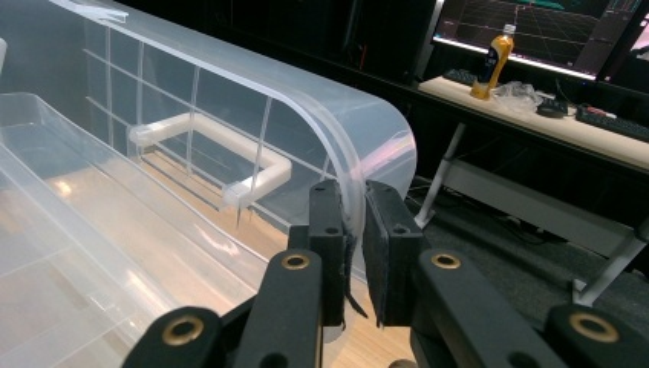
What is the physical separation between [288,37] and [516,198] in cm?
133.5

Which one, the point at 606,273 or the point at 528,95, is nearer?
the point at 528,95

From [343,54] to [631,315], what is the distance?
176.5cm

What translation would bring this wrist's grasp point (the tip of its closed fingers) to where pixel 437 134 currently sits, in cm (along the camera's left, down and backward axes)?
(-60.4, -27.5, -168.9)

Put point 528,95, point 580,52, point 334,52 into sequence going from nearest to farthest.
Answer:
1. point 528,95
2. point 580,52
3. point 334,52

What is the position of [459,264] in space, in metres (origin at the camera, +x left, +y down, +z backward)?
(-0.029, 0.017, -0.070)

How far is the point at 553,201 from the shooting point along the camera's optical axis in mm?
1368

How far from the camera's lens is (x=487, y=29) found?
127.5 centimetres

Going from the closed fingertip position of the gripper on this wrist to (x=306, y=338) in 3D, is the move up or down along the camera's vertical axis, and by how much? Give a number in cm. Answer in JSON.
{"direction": "down", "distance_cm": 1.8}

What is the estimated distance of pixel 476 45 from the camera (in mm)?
1309

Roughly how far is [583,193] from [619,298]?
483 mm

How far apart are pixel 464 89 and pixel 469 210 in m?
0.936

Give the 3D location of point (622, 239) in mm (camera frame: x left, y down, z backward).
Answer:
(-1145, 215, -1268)

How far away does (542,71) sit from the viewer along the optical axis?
1231 mm

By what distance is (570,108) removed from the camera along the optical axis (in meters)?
1.208

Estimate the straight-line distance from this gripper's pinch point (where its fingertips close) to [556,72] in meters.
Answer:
1.449

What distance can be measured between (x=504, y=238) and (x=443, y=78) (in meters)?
0.956

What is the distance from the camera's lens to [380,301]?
0.083 metres

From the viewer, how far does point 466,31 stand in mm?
1313

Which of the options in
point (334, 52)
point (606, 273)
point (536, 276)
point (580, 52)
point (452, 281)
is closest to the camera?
point (452, 281)

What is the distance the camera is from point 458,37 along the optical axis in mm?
1333

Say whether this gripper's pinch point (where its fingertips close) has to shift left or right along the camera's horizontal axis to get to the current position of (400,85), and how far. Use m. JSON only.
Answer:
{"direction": "right", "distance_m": 0.225}

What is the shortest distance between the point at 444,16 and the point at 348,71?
21.73 inches

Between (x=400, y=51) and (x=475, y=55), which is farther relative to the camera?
(x=400, y=51)

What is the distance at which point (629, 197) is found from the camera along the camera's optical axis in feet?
4.778

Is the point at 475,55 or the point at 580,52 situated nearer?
the point at 580,52

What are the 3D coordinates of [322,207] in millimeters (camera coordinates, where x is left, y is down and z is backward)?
(0, 7, -94)
